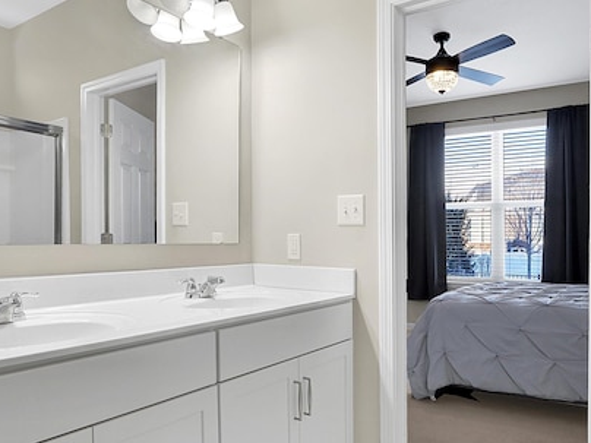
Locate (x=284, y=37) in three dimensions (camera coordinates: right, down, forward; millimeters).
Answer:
(-44, -801, 2237)

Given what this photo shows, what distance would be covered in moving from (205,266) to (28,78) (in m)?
0.94

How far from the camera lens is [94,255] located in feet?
5.84

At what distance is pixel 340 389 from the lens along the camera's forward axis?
1.87 meters

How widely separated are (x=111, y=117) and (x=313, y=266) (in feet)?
3.12

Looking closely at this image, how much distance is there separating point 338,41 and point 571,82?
11.9ft

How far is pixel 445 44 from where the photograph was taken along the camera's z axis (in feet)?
12.5

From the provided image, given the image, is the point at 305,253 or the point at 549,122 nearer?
the point at 305,253

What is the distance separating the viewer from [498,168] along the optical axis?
16.9ft

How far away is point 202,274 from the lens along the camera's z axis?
211 cm

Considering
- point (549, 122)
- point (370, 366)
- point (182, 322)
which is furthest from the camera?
point (549, 122)

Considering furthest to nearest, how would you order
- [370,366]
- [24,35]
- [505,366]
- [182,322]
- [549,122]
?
[549,122] → [505,366] → [370,366] → [24,35] → [182,322]

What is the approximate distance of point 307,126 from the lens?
7.01 ft

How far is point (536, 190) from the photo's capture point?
4.96 meters

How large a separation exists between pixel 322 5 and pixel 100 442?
1.79m

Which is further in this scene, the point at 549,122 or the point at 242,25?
the point at 549,122

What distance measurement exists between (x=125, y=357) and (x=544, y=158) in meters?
4.72

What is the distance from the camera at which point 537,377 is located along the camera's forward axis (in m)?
2.85

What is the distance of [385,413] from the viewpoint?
1880 mm

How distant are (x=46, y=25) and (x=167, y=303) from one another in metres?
0.97

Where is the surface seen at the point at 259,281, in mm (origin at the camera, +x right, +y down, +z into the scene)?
(-161, 275, 2300)

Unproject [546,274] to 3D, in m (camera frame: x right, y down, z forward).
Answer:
(2.41, 0.51, 4.70)

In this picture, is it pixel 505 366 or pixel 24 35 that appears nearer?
pixel 24 35
